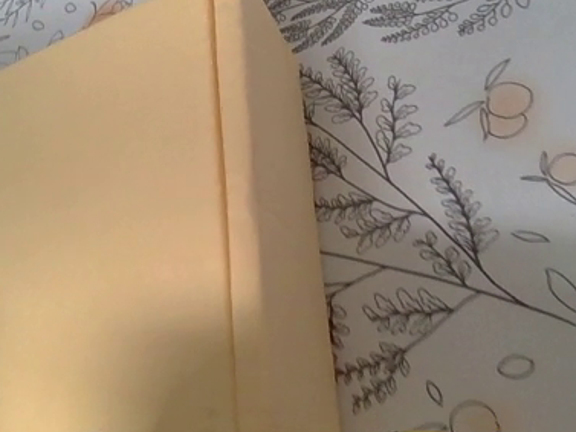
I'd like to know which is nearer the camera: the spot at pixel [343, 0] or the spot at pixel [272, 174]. The spot at pixel [272, 174].
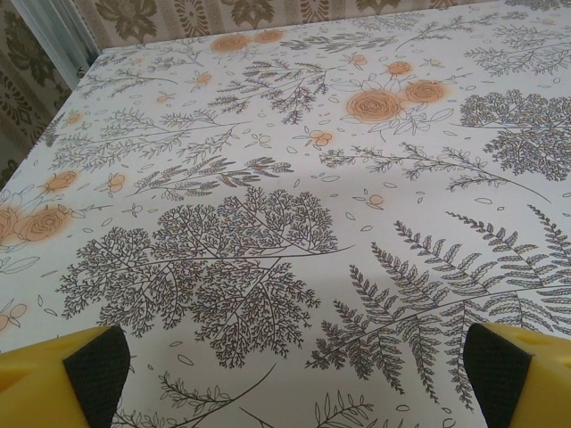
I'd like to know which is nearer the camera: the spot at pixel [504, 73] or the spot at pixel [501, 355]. The spot at pixel [501, 355].
